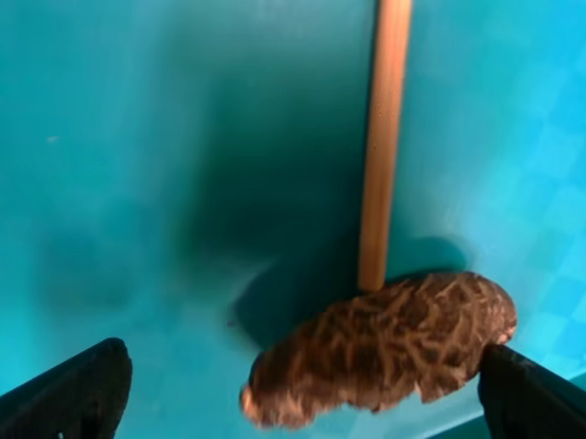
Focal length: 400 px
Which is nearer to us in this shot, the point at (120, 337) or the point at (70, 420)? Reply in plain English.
When the point at (120, 337) and the point at (70, 420) are compared by distance to the camera, the closer is the point at (70, 420).
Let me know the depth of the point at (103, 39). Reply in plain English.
The estimated depth of the point at (103, 39) from the camera is 9.1 cm.
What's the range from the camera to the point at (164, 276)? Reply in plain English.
In camera coordinates, the point at (164, 276) has a depth of 11.1 cm.
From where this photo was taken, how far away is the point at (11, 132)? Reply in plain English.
Relative to the camera, the point at (11, 132) sits at a depth of 9.8 cm.
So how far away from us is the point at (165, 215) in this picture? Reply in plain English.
Judging by eye, the point at (165, 215) is 10.5 cm from the camera.
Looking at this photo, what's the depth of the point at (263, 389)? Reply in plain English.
Measured from the camera, the point at (263, 389) is 9.4 cm away.
